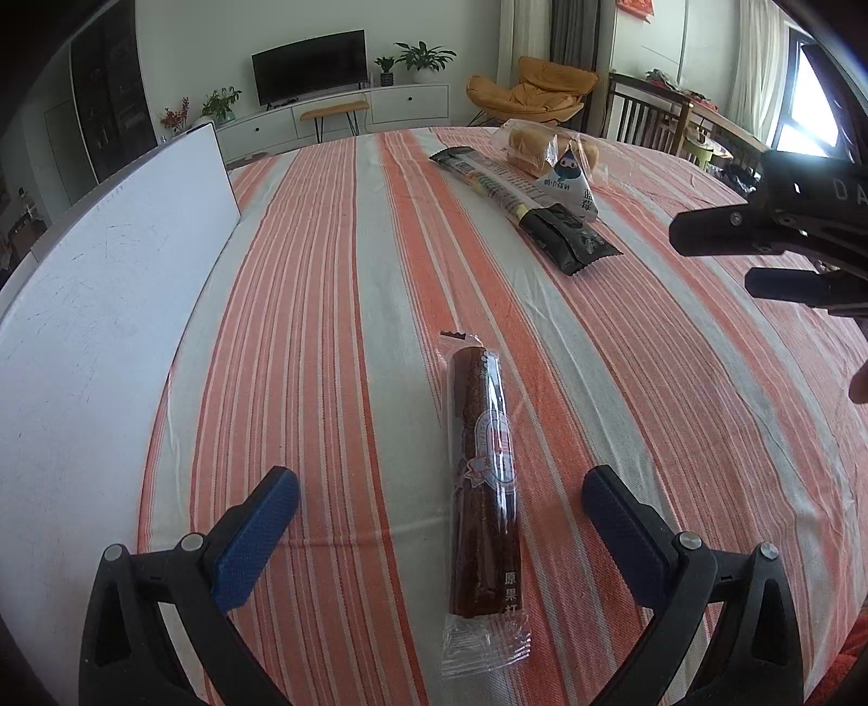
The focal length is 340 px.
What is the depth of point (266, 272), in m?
0.19
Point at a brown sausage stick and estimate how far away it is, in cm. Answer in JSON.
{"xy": [486, 555], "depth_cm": 8.5}
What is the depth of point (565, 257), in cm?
17.8
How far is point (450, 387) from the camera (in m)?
0.12
